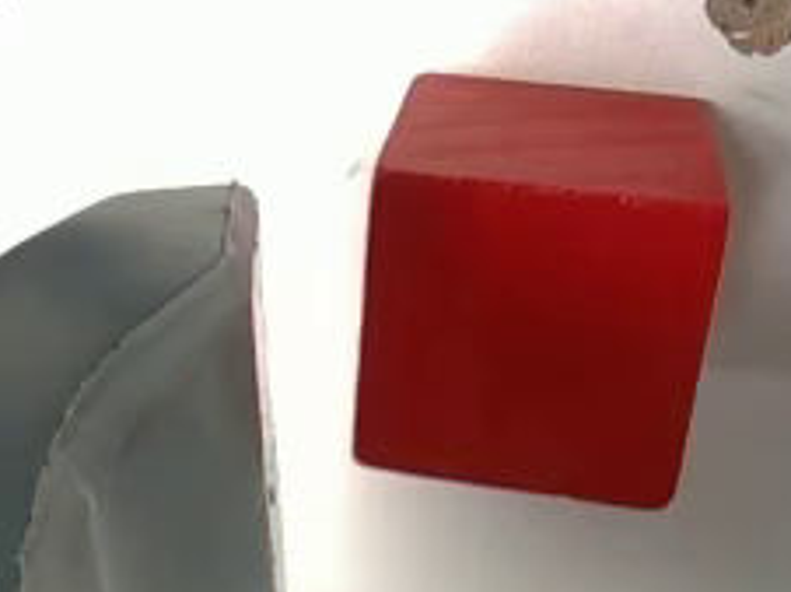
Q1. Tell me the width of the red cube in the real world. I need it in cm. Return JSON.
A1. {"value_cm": 3.9}

